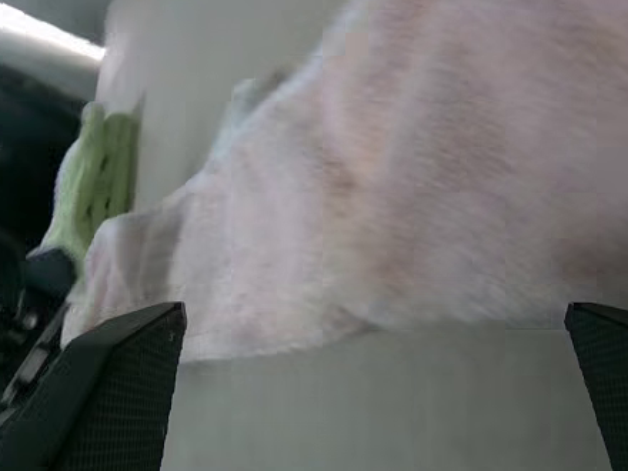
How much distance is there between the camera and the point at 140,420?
77mm

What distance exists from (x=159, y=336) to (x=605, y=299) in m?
0.08

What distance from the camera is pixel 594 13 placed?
0.10 m

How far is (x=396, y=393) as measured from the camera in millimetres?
154

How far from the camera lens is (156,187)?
43.0cm

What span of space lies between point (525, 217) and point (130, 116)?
1.633 ft

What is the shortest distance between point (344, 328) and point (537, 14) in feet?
0.33

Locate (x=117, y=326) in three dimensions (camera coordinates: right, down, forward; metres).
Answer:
(-0.031, 0.014, 0.087)

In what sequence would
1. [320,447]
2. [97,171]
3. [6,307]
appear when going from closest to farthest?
[320,447] → [6,307] → [97,171]

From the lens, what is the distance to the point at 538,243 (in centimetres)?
10.8

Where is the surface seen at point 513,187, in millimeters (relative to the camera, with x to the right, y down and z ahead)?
(39, -9, 110)

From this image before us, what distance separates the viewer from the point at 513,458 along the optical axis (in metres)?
0.12

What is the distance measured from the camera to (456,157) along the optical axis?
120 mm

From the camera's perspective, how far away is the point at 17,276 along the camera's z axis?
319 mm

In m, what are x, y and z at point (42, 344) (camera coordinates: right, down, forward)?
(-0.152, 0.061, 0.310)

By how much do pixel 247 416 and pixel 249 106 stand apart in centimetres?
13.8

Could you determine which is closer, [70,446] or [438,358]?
[70,446]

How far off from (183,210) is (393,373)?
185 millimetres

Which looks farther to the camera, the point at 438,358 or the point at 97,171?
the point at 97,171

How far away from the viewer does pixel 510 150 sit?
11.0 cm

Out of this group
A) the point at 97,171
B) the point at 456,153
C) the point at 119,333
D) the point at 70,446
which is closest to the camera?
the point at 70,446

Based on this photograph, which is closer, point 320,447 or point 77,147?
point 320,447

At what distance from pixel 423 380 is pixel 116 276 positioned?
21.8cm
